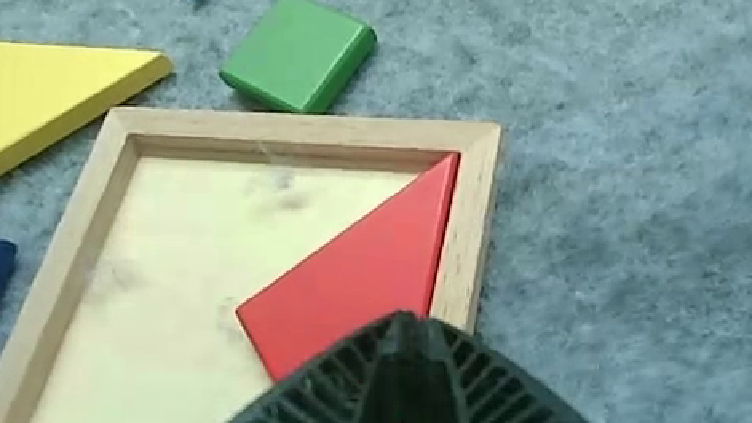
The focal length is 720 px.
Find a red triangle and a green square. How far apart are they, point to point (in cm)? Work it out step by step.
Red triangle: at (374, 268), depth ≈ 17.4 cm
Green square: at (304, 51), depth ≈ 21.2 cm
Difference across the image ≈ 6.5 cm
Depth difference = 21.2 - 17.4 = 3.8 cm
Distance = √(difference across the image² + depth difference²) = √(6.5² + 3.8²) = 7.5 cm
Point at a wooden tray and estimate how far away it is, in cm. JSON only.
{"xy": [130, 359], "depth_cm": 18.4}
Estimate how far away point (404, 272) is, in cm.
17.3
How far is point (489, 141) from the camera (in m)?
0.184
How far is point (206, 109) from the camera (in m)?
0.220
